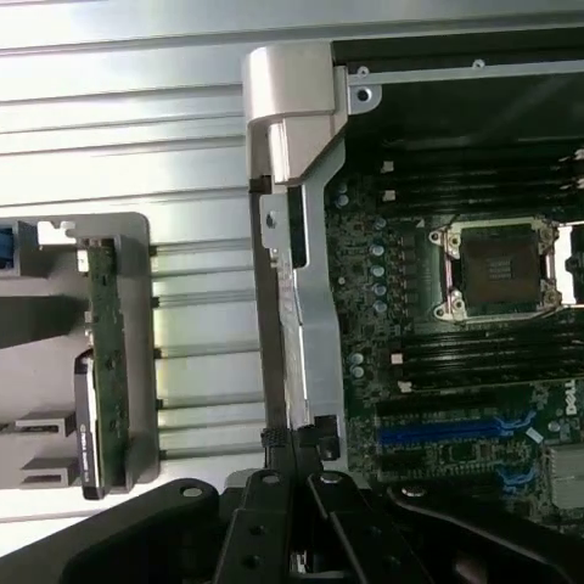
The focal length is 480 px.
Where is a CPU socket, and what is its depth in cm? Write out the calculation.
Position in the image: (499, 260)
Edge pixels: (443, 273), (553, 266)
Span in the image = sqrt((553 - 443)^2 + (273 - 266)^2) = 110 px
Physical span: about 8.2 cm
Distance from the camera = focal length * physical span / span in the image = 480 * 8.2 / 110 = 35.8 cm
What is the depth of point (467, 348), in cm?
35.3
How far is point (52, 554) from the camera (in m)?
0.078
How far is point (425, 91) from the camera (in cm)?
21.7
